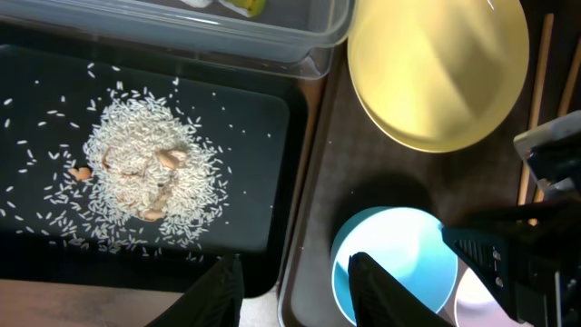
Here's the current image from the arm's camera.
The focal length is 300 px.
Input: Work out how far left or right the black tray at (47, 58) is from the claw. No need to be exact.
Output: Best guess: 8 inches to the left.
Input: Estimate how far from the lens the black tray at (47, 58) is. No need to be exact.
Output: I'd say 9 inches.
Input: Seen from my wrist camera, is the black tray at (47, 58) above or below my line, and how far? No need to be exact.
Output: I'd say 2 inches up.
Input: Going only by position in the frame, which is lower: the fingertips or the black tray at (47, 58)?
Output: The fingertips are lower in the frame.
